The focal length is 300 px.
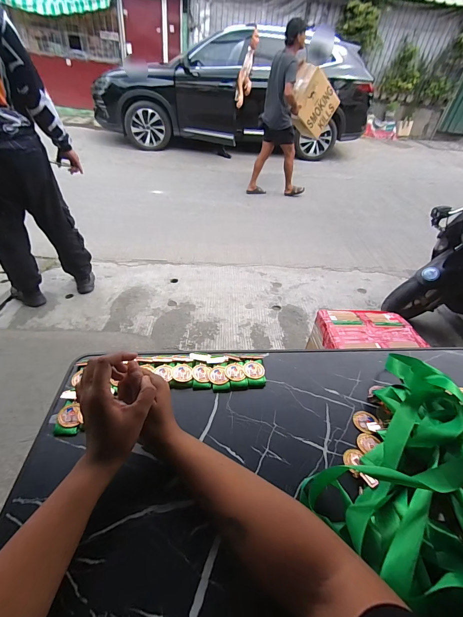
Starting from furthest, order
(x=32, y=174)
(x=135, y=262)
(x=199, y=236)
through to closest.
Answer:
(x=199, y=236) → (x=135, y=262) → (x=32, y=174)

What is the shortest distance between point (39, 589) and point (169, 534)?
12.6 centimetres

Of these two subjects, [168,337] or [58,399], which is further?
[168,337]

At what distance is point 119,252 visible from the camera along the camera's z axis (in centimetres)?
242.2

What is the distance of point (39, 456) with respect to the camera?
1.290ft

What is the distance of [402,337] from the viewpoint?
1.112 metres

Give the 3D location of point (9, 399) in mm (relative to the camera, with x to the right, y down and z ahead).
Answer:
(-933, 384, 1251)

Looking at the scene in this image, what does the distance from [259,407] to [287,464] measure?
0.303 feet

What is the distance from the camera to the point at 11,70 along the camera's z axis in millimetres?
1180

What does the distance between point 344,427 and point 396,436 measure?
77 mm

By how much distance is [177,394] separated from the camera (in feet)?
1.611

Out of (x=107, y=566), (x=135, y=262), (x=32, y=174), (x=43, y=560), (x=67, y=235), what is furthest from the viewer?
(x=135, y=262)

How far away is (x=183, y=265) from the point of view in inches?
92.34

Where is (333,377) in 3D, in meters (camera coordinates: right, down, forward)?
(0.185, 0.125, 0.537)

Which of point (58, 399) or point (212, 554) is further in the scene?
point (58, 399)

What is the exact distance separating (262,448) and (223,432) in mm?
62

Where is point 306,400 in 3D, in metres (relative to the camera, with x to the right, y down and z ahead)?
(0.124, 0.152, 0.494)

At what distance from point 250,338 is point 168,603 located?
142.4cm

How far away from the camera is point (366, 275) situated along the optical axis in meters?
2.384

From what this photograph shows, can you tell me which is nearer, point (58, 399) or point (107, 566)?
point (107, 566)

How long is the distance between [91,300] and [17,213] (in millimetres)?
620

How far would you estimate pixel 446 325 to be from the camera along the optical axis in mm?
1938

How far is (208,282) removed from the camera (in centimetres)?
216.1
